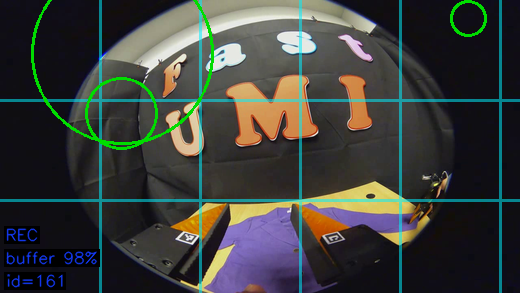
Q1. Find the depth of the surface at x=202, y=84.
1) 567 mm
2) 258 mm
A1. 1)

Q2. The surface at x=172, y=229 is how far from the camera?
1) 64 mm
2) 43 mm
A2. 1)

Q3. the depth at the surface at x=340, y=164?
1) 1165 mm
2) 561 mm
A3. 2)

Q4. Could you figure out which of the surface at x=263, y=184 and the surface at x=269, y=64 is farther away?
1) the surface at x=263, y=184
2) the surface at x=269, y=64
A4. 1)

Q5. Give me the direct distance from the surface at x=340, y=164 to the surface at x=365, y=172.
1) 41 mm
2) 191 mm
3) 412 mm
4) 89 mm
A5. 2)

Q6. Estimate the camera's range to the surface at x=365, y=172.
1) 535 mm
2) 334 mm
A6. 1)

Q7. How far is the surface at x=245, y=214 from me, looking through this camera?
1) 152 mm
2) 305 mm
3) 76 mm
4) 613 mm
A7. 4)

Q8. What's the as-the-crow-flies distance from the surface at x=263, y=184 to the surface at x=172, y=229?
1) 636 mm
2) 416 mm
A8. 1)

